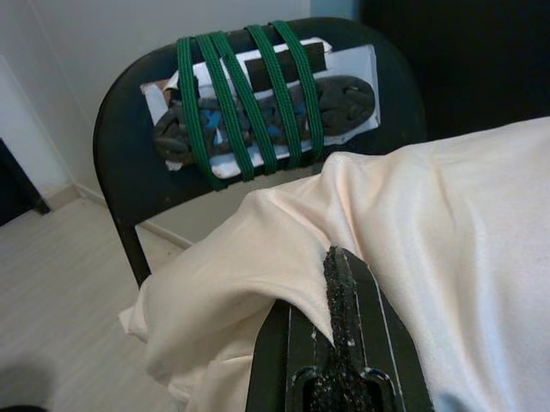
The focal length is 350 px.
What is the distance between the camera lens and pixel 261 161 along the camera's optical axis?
1.337ft

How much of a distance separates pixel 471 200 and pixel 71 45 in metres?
0.97

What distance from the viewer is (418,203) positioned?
0.12 m

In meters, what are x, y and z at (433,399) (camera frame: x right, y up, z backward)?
(0.032, -0.039, -0.070)

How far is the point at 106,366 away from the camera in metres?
0.89

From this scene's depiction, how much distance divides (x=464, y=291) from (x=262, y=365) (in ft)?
0.18

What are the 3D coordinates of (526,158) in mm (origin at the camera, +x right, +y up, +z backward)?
(96, 19, -134)

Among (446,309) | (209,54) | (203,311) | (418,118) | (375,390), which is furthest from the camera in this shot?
(418,118)

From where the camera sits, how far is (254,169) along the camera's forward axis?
1.362ft

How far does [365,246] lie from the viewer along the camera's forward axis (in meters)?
0.11

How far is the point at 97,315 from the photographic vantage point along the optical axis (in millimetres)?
984

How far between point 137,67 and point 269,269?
0.36m

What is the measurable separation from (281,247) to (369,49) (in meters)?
0.38

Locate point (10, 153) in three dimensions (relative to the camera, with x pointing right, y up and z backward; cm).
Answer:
(-90.2, 18.6, -115.5)

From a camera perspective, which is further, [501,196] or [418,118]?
[418,118]

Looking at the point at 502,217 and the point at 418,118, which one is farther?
the point at 418,118

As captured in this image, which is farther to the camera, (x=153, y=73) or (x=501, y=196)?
(x=153, y=73)

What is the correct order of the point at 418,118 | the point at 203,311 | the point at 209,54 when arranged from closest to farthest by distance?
the point at 203,311 → the point at 209,54 → the point at 418,118

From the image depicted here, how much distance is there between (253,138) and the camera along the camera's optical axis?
0.39m

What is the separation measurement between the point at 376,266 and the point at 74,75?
1.01 m

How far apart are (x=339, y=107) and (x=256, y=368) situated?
0.37 m

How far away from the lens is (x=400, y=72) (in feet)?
1.43

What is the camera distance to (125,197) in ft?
1.31
